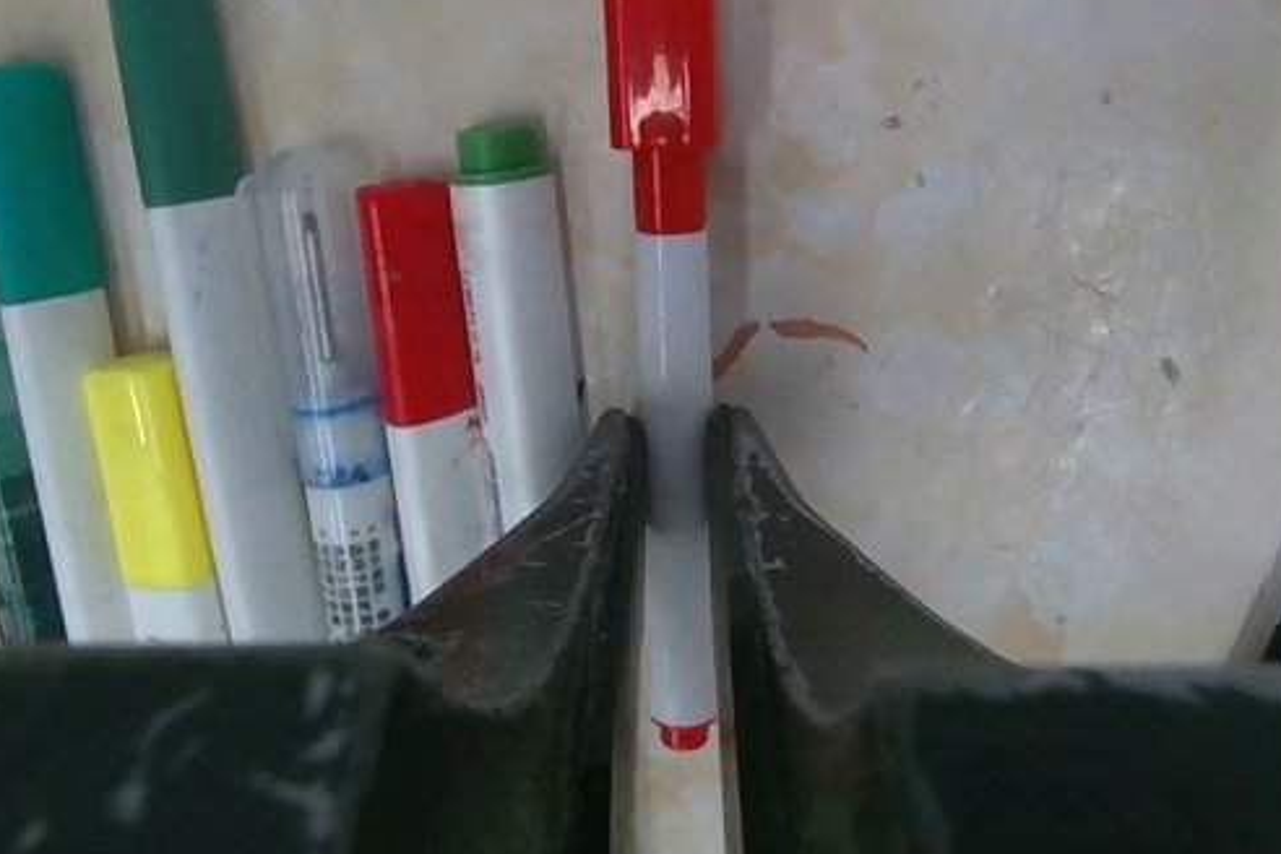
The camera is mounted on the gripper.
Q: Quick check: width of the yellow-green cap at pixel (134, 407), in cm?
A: 1.2 cm.
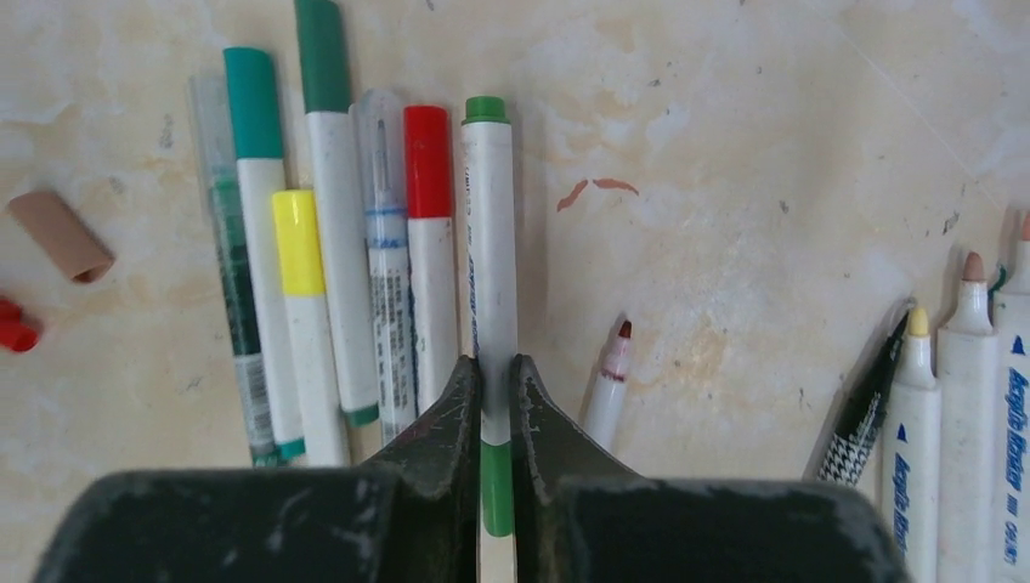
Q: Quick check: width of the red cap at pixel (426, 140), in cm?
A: 1.2 cm.
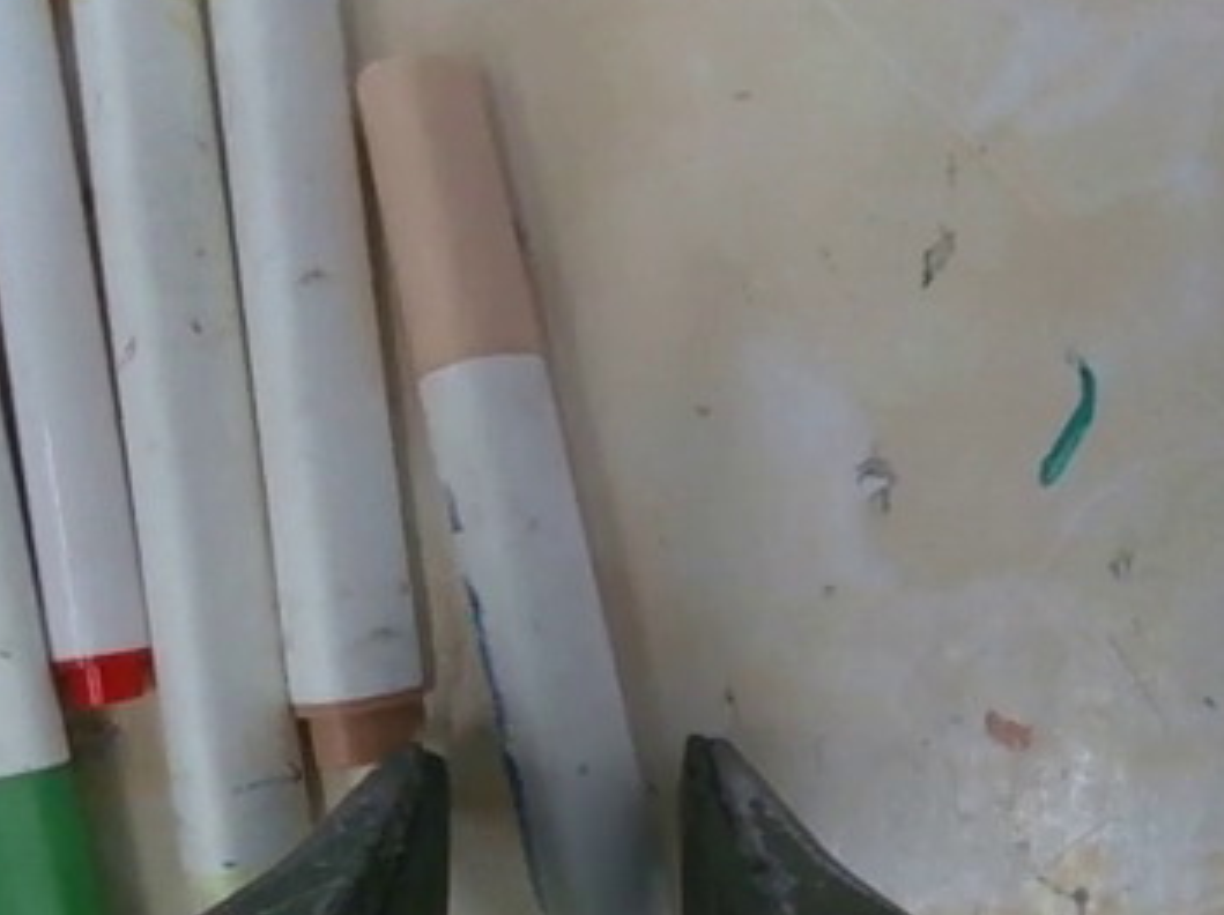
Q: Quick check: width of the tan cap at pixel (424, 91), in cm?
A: 1.3 cm.
